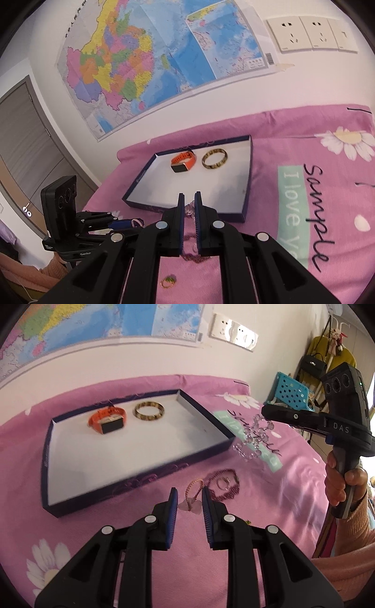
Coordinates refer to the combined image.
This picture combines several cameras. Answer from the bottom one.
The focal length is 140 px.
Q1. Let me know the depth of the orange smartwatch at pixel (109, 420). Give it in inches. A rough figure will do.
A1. 8

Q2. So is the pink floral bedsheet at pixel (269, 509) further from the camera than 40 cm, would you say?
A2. no

